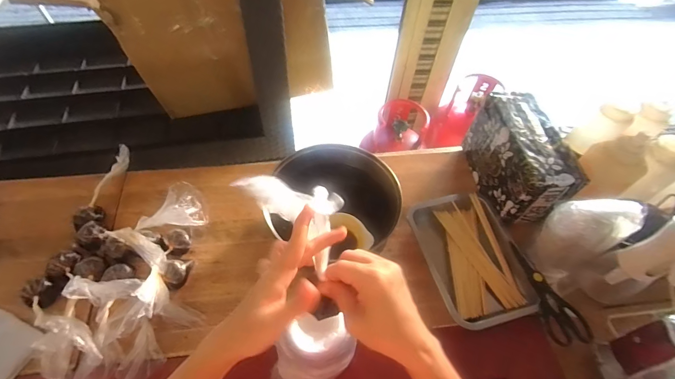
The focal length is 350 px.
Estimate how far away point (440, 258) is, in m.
0.657
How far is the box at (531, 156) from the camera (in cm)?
73.3
